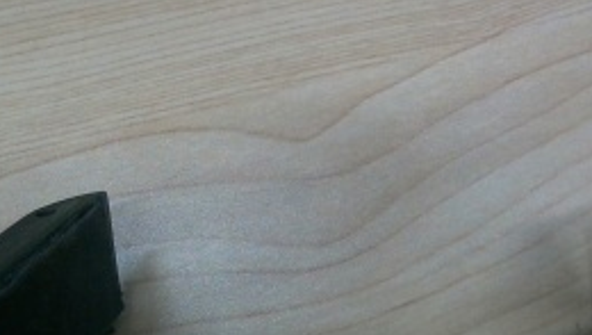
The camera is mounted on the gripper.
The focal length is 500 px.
how about the spot at (x=335, y=254), is it farther than 24 cm from the camera
True or false? -> False
how about the spot at (x=292, y=185), is it farther than 20 cm from the camera
True or false? -> False
how about the spot at (x=224, y=290), is it farther than 5 cm from the camera
True or false? -> True
how about the spot at (x=55, y=301), is it farther than 5.2 cm from the camera
True or false? -> True
how about the spot at (x=133, y=183), is it farther than 19 cm from the camera
True or false? -> False
how about the spot at (x=26, y=194), is it farther than 7 cm from the camera
True or false? -> True
Along the viewing direction, how far away is the spot at (x=149, y=146)? Round it. -> 11 cm
